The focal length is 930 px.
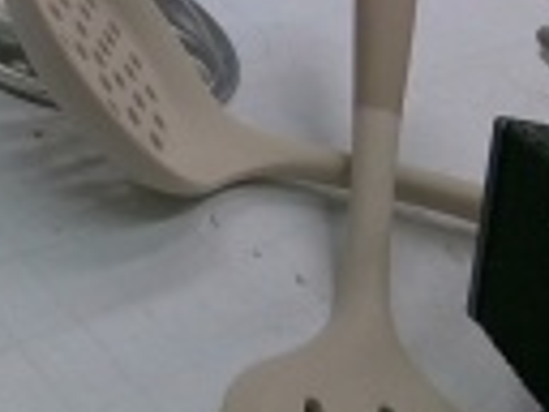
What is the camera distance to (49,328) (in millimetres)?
218

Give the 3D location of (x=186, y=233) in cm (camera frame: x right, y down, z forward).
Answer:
(-2.6, 0.8, 27.2)

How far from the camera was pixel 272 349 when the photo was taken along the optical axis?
0.826 feet

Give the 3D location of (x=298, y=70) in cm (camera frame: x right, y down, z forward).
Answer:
(0.9, -5.7, 39.9)

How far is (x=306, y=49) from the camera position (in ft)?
1.387

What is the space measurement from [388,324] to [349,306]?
0.012 metres

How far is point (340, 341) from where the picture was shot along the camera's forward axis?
0.266 meters

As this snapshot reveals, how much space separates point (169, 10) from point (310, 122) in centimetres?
7.4

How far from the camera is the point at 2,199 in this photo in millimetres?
246

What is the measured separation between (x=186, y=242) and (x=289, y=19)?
0.201 meters

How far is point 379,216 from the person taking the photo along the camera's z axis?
300 mm

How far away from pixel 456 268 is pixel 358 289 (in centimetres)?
5.8

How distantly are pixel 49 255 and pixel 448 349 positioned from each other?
120 mm

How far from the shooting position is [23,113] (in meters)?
0.282

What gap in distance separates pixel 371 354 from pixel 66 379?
92 mm

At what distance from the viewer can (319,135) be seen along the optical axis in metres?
0.360

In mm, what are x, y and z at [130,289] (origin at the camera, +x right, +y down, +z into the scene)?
(-38, 22, 242)

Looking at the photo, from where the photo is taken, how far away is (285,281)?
27.8 cm
